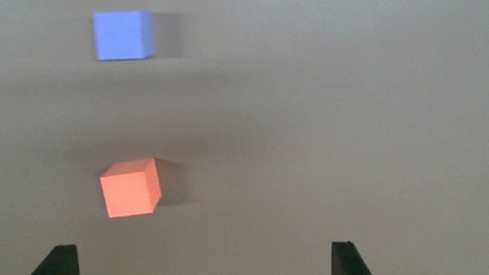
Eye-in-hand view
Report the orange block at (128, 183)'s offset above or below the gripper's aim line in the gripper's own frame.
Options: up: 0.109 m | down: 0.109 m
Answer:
down: 0.109 m
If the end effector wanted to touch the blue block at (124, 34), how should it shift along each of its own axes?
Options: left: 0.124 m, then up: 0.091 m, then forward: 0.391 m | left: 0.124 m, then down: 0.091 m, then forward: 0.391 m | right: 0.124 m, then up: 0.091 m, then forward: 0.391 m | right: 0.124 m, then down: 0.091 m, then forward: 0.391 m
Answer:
left: 0.124 m, then up: 0.091 m, then forward: 0.391 m
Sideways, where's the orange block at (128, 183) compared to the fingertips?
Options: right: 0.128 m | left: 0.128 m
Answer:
left: 0.128 m
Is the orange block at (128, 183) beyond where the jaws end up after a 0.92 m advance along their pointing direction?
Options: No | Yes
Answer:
No
